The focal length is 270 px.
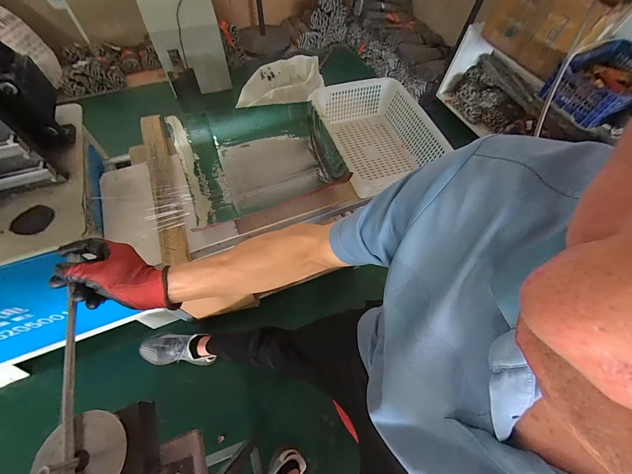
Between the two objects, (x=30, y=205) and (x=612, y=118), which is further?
(x=612, y=118)

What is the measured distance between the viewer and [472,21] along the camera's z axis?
1.178 m

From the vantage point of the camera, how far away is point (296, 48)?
182.3 centimetres

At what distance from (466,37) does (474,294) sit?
58.62 inches

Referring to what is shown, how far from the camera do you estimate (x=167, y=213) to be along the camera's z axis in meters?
0.655

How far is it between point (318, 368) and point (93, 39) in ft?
7.285

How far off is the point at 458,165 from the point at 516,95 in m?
1.516

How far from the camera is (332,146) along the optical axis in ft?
2.291

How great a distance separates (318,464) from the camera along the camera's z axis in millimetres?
880

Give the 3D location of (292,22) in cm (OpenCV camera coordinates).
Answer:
(-16.2, -150.2, 190.8)

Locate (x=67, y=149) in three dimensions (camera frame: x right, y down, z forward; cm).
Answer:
(-57.4, -20.1, 63.0)

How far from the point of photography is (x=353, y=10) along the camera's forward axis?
1619 millimetres

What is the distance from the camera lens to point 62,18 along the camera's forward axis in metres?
1.522

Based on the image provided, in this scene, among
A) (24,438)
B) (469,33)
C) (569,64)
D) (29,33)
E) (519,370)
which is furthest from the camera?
(29,33)

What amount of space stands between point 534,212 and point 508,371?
0.365ft

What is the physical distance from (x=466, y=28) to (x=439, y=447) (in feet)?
5.045

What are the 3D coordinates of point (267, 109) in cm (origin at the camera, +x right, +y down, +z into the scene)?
(-12.8, -33.7, 71.9)

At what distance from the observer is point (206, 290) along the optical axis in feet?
1.292

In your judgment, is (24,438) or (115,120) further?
(115,120)

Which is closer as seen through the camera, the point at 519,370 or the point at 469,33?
the point at 519,370

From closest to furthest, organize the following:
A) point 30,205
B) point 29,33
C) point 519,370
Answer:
1. point 519,370
2. point 30,205
3. point 29,33

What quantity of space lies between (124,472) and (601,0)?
1593 mm

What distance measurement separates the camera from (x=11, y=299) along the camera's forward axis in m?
0.641
